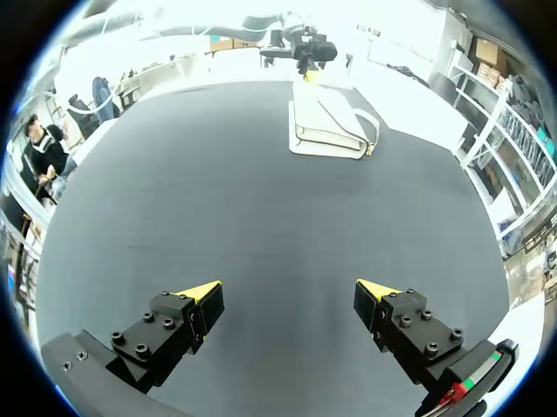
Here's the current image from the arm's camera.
how far is the point at (304, 148) from the point at (399, 151) in real life
I need it in cm.
Answer: Best guess: 24.3 cm.
Please verify whether the lens is less than 60 cm from the point at (399, 151). Write 1 for yes and 0 for no.
Answer: 1
Can you estimate how far the point at (312, 354) is from the point at (377, 311) (cm)?
Answer: Around 12.2 cm.
Give an estimate of the distance between the point at (399, 307) and the point at (399, 141). I need it in cm.
Answer: They're about 46.4 cm apart.
Ranking the point at (248, 301) and the point at (399, 307) by distance from the camera, which comes out farther?
Answer: That's the point at (248, 301).
Quick one: depth of the point at (399, 141) (cm)?
Answer: Approximately 38.5 cm.
Along the viewing direction, how far away is the point at (304, 148) (cm)?
Answer: Somewhere near 30.9 cm.
Estimate how far from the lens the point at (312, 354) is. I need it in cm.
Answer: Close to 15.1 cm.
